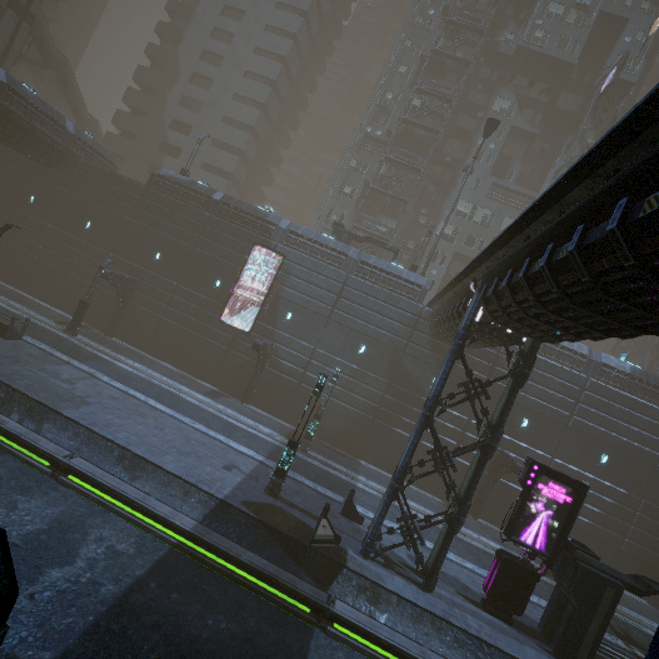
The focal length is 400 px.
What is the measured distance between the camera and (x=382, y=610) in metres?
13.7

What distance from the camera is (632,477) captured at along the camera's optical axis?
27.0m

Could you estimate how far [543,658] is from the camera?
14204 millimetres

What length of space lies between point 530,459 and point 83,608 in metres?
15.3

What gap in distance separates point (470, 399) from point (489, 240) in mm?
32131

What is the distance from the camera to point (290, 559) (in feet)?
46.5

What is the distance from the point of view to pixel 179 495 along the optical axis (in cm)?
1481

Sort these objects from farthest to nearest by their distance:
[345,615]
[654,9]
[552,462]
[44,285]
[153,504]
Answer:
1. [654,9]
2. [44,285]
3. [552,462]
4. [153,504]
5. [345,615]

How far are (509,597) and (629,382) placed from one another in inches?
777

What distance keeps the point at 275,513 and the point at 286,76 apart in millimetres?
52342

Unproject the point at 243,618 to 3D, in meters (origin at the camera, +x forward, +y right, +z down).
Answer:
(11.37, -2.44, 8.16)

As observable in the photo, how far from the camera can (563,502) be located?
1563 cm

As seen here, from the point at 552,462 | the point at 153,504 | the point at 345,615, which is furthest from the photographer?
the point at 552,462

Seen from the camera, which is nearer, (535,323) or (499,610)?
(535,323)

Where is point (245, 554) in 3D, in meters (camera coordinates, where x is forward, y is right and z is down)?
(12.97, -2.71, 7.26)

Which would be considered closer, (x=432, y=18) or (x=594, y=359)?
(x=594, y=359)

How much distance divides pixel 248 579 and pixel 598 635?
12.7 metres

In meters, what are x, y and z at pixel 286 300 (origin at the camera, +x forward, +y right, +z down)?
(30.26, -3.22, -2.20)

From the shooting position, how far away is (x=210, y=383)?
3048 cm

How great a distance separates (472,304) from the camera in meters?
15.8

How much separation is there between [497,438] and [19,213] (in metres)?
39.1

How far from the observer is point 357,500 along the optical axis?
20806 millimetres
